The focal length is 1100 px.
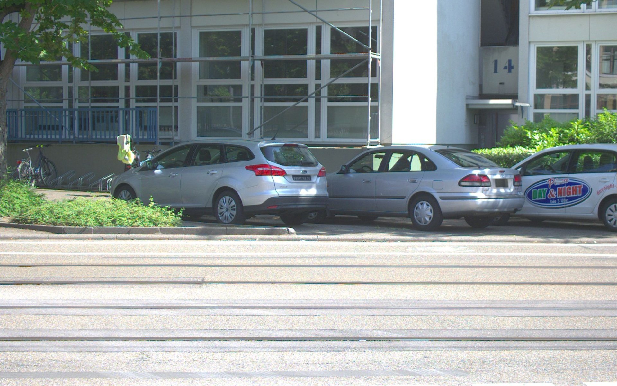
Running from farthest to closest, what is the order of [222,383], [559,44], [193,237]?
[559,44] > [193,237] > [222,383]

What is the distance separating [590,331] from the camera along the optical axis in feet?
28.6

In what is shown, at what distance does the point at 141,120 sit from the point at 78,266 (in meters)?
16.9

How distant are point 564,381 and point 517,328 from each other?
171 centimetres

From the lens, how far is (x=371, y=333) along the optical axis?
28.1 ft

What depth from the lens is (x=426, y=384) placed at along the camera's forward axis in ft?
23.0

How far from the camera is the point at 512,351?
25.8ft

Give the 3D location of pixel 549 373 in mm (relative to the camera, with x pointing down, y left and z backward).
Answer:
(1213, -1609, -7280)

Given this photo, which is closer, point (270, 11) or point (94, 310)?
point (94, 310)

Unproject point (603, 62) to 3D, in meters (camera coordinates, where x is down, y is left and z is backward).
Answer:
(-3.56, -8.41, -31.12)

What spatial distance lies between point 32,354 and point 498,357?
3278 millimetres

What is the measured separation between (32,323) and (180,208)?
854cm

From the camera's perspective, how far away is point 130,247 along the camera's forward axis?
15.0m

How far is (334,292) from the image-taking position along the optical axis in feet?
35.0

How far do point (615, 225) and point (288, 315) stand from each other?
1054 cm

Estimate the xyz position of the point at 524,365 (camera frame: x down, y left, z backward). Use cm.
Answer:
(119, -149, -751)

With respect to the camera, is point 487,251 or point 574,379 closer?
point 574,379

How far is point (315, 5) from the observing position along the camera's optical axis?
26.9 meters

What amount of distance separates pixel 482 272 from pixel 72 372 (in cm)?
624

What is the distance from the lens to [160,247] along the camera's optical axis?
49.7 feet

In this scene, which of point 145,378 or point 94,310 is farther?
point 94,310

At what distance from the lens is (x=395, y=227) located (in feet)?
62.5

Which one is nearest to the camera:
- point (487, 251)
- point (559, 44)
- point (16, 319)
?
point (16, 319)
